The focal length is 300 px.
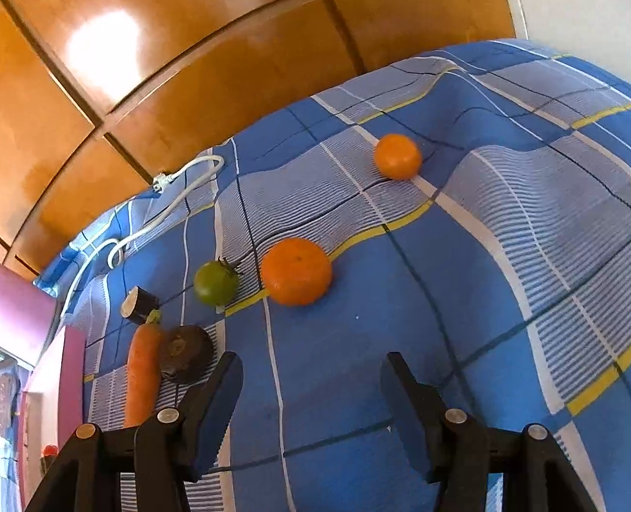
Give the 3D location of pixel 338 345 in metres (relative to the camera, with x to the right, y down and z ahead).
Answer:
(0.012, 0.046, 0.149)

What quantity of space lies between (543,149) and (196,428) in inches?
10.70

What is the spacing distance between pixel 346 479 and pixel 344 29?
520 millimetres

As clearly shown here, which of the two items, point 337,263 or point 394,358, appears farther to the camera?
point 337,263

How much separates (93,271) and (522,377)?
1.718 feet

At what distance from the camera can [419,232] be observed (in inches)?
6.79

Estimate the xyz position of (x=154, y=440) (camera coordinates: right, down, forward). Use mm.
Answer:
(-42, 47, 57)

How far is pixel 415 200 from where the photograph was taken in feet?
0.636

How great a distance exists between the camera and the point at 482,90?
241 millimetres

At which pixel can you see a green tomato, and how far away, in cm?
(216, 282), 19.4 cm

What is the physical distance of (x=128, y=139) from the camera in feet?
1.253

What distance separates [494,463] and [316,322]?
0.122 m

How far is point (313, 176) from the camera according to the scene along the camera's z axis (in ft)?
0.863

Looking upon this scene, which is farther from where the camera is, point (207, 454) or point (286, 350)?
point (286, 350)

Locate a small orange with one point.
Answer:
[397,156]

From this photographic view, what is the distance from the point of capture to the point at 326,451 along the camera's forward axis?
0.111 metres

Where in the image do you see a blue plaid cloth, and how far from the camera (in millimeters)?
(486, 303), 108 millimeters

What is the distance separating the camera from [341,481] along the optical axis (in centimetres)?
9.9

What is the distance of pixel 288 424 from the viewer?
129mm
